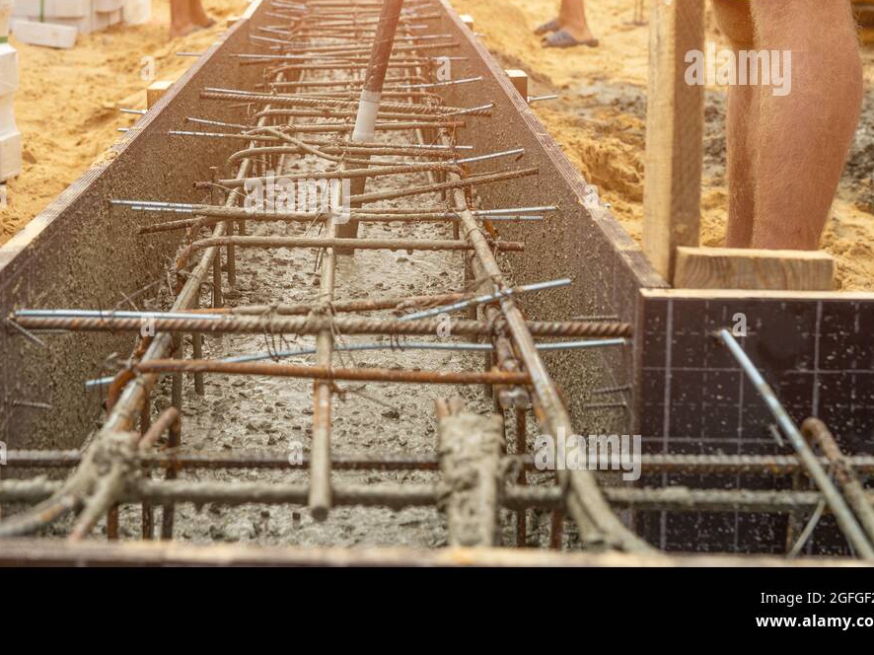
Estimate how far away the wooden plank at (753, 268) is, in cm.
185.9
